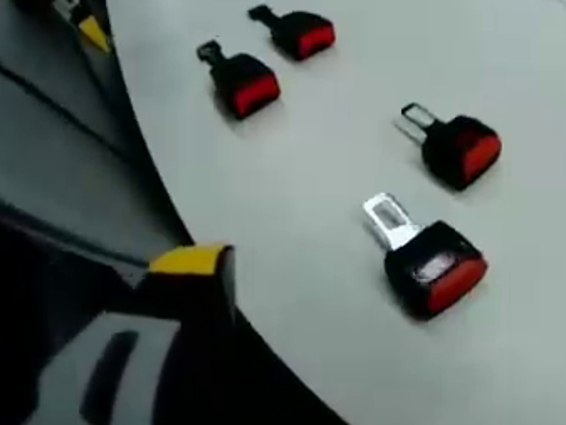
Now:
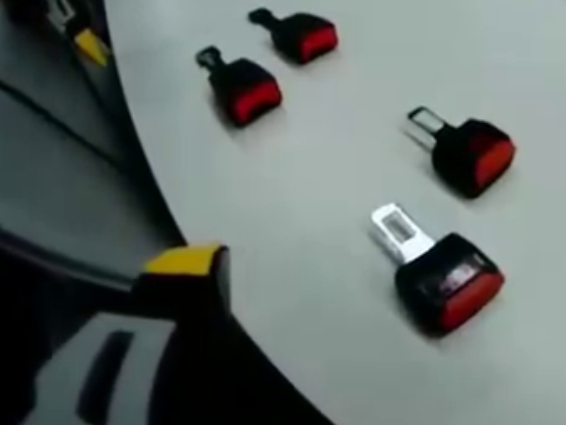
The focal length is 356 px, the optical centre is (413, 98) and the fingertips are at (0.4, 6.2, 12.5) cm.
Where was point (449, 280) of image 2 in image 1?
[434, 265]
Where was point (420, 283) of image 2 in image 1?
[408, 267]
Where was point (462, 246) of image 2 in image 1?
[448, 233]
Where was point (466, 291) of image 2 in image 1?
[450, 276]
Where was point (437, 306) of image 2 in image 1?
[423, 290]
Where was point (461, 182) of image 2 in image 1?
[449, 174]
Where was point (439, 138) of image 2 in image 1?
[429, 133]
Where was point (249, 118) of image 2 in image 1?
[248, 111]
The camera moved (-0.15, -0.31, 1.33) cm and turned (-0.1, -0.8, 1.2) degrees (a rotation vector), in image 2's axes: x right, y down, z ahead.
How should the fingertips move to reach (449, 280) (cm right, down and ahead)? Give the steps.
In image 1: (434, 265)
Lens distortion: too large to triangulate
Depth by eye ≈ 17.7 cm
Right of the camera ≈ 2.0 cm
Down from the camera ≈ 10.0 cm
Offset = (right, down, depth) − fingertips = (2.0, 10.0, 17.7) − (0.4, 6.2, 12.5) = (1.6, 3.8, 5.2) cm
Between the fingers? no
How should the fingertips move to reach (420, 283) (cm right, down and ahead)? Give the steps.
In image 1: (408, 267)
Lens distortion: too large to triangulate
Depth by eye ≈ 17.7 cm
Right of the camera ≈ 0.4 cm
Down from the camera ≈ 10.1 cm
Offset = (right, down, depth) − fingertips = (0.4, 10.1, 17.7) − (0.4, 6.2, 12.5) = (0.0, 3.9, 5.2) cm
Between the fingers? no
